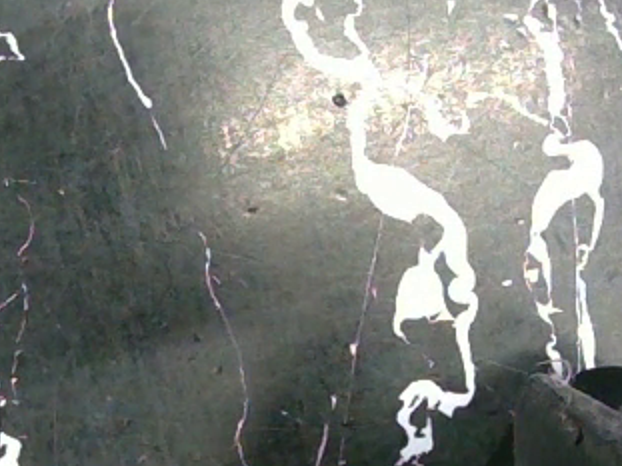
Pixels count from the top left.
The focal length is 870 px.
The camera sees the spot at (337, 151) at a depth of 22 cm.
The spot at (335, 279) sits 22 cm from the camera.
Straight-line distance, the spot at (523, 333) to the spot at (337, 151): 7 cm.
